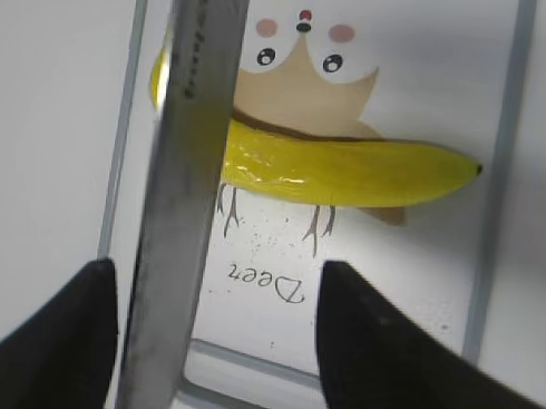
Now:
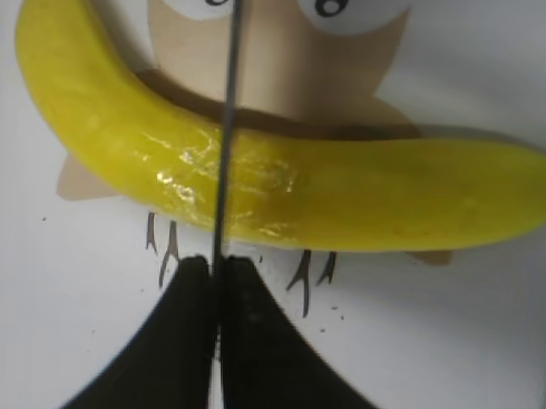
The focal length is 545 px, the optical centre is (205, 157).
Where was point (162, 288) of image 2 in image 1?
[226, 238]
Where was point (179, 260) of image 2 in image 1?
[237, 219]
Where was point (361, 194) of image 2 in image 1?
[338, 170]
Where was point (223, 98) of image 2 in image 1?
[267, 120]
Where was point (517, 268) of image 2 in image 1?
[448, 228]
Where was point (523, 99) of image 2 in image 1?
[448, 122]
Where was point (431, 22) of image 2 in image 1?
[392, 76]
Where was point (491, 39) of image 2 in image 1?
[429, 86]
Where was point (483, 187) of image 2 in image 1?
[406, 167]
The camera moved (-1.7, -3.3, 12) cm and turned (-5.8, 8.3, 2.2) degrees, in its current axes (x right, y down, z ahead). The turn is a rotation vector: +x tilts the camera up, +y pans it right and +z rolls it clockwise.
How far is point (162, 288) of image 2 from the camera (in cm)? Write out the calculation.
Same point in image 1: (226, 238)
Lens distortion: small
Corrected for the turn = (226, 238) rotated by (5.8, -8.3, -2.2) degrees = (149, 183)
Shift in y = 183 - 288 = -105 px
Pixels from centre = 183 - 157 = 26 px
Depth = (focal length × move down - pixels from centre × move ahead) / shift = (545 × (-3.3) - 26 × 12) / (-105) = (-1798.5 - 312) / (-105) = -2110.5 / (-105) = 20.1 cm
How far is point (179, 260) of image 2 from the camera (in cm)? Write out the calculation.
Same point in image 1: (237, 219)
Lens distortion: small
Corrected for the turn = (237, 219) rotated by (5.8, -8.3, -2.2) degrees = (159, 164)
Shift in y = 164 - 260 = -96 px
Pixels from centre = 164 - 157 = 7 px
Depth = (focal length × move down - pixels from centre × move ahead) / shift = (545 × (-3.3) - 7 × 12) / (-96) = (-1798.5 - 84) / (-96) = -1882.5 / (-96) = 19.6 cm
